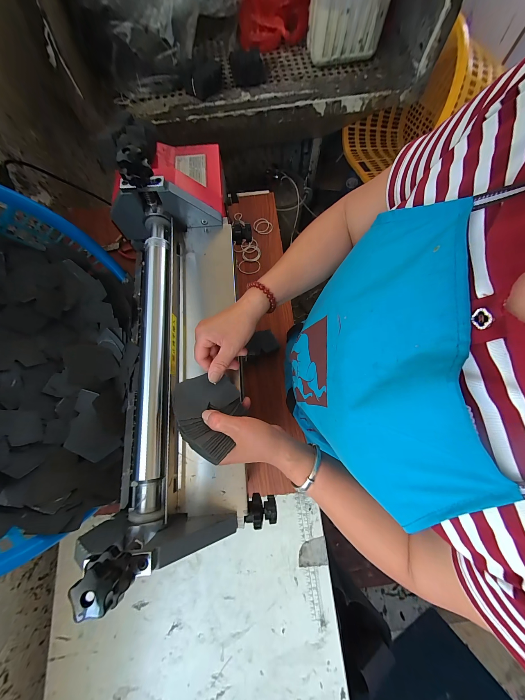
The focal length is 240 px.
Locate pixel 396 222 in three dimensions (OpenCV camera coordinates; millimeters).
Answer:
(113, -108, 208)

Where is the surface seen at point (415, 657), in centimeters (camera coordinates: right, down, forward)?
(54.2, 109.1, 86.7)

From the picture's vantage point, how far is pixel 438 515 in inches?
6.24

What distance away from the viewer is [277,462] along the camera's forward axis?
0.973 feet

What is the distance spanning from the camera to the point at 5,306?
0.426 m

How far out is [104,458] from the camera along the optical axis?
1.458ft

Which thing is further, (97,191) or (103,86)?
(97,191)

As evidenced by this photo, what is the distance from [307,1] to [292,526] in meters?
1.367

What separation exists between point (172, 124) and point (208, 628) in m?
1.235

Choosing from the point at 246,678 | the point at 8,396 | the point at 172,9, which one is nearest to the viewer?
the point at 8,396

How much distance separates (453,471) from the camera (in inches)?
6.04

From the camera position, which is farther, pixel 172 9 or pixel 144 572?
pixel 172 9

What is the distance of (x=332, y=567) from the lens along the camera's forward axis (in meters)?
0.513

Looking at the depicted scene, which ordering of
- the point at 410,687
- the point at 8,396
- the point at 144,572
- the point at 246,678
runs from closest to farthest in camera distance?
the point at 144,572 → the point at 8,396 → the point at 246,678 → the point at 410,687

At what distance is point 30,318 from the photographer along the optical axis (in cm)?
44.8

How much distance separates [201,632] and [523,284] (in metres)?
0.711

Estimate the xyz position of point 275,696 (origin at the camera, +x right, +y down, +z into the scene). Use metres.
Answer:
(0.023, 0.620, 0.438)

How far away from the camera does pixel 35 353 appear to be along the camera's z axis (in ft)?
1.470

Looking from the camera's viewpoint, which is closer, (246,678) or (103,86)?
(246,678)

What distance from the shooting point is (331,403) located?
240 millimetres

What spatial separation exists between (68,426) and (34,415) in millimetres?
52

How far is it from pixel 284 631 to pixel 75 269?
80.9 cm

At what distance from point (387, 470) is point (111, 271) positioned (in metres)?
0.608
